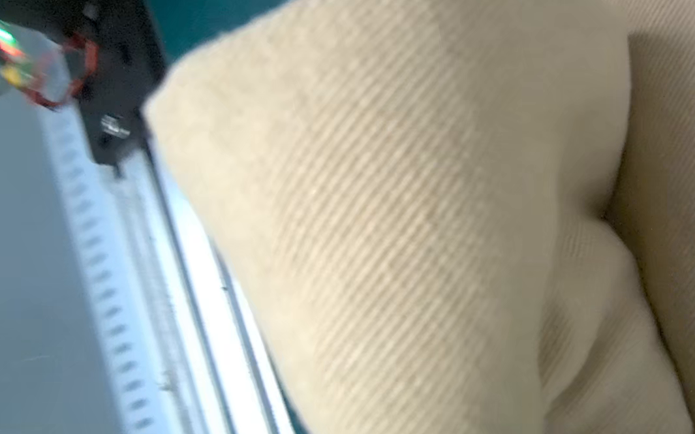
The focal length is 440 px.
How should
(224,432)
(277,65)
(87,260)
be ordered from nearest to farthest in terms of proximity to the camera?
(277,65) → (224,432) → (87,260)

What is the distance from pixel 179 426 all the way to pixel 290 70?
0.281 metres

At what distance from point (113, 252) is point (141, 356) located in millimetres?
65

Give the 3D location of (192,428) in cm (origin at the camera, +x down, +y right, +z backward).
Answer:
(11.4, -8.5, -28.3)

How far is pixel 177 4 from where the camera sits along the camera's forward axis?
0.909ft

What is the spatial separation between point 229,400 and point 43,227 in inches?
7.86

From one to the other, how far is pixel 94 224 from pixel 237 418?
0.518 ft

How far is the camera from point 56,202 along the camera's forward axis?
14.10 inches

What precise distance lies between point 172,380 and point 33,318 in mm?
147

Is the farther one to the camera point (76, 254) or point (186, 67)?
point (76, 254)

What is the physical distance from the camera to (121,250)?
31.6 centimetres

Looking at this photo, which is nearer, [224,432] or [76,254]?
[224,432]

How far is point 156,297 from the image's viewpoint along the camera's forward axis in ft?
0.980

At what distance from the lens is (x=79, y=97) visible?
0.300m

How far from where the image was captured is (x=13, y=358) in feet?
1.279

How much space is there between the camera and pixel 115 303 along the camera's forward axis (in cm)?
32.2

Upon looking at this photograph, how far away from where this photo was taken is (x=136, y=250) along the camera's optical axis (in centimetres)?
30.8

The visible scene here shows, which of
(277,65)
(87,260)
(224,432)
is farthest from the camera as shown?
(87,260)

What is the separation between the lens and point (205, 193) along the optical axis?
0.068 m

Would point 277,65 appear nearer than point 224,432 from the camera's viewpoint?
Yes

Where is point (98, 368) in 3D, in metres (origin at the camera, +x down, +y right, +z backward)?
(0.092, -0.157, -0.333)

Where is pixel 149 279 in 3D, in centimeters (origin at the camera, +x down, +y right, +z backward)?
(3.5, -11.6, -30.2)

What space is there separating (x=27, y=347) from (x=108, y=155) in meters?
0.176
